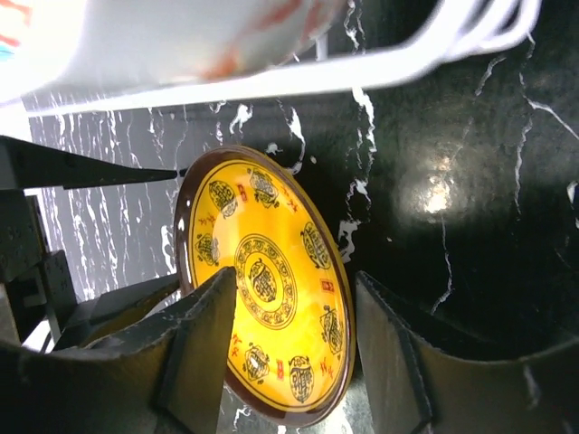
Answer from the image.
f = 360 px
[request] Tell me the distance from the camera to the point at [546, 156].
[reply] about 9.9 cm
[request] The point at [435, 315] is how far from the camera?
[reply] about 13.3 cm
[request] quick q: the point at [546, 124] under 4 cm from the cam?
[reply] no
[request] Relative to the camera, is the point at [158, 149] farther off than the point at [34, 173]?
[reply] yes
[request] Estimate how far from the lens the point at [428, 79] is.
[reply] about 11.8 cm
